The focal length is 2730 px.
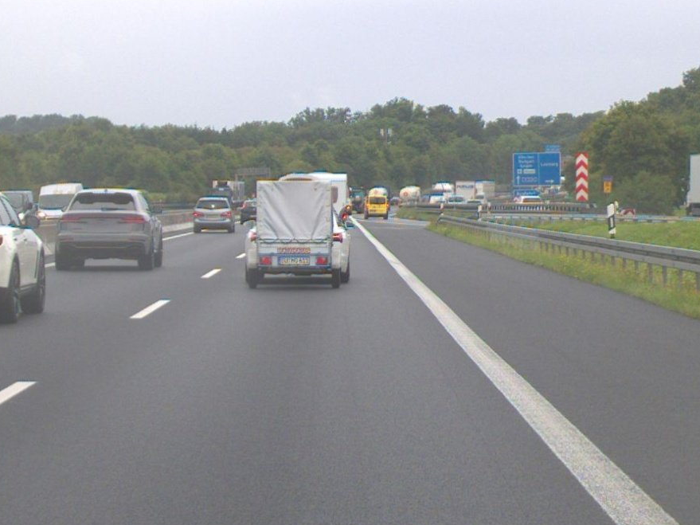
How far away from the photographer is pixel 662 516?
514 inches

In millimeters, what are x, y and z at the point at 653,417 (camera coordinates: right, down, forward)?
(2107, 1071, 18973)

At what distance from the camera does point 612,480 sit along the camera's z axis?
48.5ft

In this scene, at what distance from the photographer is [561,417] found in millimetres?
18919

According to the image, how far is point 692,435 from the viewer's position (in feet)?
57.5

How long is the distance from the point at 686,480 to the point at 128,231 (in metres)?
41.6

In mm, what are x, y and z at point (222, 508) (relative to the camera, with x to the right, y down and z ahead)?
(-629, 1202, 13453)

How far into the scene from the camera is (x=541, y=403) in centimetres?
2002

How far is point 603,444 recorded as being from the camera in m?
16.9

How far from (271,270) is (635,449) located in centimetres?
2879

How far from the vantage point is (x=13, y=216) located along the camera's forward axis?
31.7 metres

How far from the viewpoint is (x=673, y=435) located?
1757cm

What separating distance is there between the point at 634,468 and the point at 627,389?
21.0 ft

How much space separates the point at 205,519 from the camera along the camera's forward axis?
1277cm

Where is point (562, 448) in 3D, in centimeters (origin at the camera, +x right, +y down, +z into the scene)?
(128, 111, 1645)
